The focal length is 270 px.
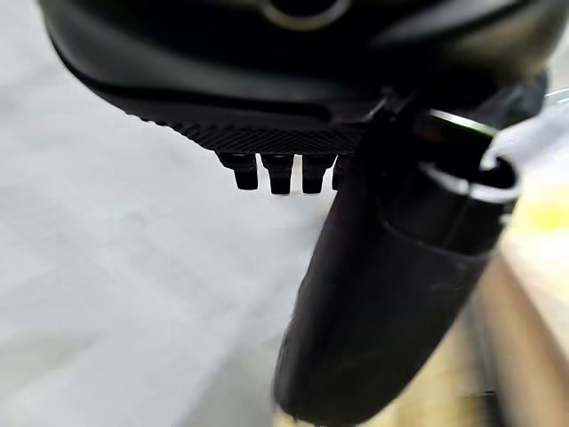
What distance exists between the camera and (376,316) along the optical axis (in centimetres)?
6.2

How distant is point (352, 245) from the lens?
5.9cm

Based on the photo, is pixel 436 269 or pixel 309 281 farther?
pixel 309 281

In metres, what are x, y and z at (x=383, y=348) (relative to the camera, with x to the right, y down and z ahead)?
(0.021, 0.030, 0.066)

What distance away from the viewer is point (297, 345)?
0.276 feet

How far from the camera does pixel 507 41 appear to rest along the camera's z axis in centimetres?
3.9

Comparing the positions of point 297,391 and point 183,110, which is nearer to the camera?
point 183,110

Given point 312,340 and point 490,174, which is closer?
point 490,174

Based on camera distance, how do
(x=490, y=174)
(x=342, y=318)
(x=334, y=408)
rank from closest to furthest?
(x=490, y=174) → (x=342, y=318) → (x=334, y=408)

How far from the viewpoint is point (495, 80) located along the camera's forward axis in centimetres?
4.5

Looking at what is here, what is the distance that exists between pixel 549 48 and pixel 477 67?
1.1 cm

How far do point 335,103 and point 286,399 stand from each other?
9.8cm

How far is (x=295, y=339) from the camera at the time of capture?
85 millimetres

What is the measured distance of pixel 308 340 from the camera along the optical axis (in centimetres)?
7.8

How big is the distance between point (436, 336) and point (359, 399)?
3.6 cm

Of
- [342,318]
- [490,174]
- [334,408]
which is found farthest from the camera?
[334,408]

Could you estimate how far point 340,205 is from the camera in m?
0.064

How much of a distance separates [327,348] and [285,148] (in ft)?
0.187

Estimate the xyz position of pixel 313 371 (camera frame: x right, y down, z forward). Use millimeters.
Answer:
(4, 44, 80)

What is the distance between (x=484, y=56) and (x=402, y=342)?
0.058 meters

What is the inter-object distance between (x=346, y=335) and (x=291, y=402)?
4.3 cm

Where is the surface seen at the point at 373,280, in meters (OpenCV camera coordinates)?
(0.016, 0.012, 0.058)

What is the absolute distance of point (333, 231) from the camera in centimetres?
6.5
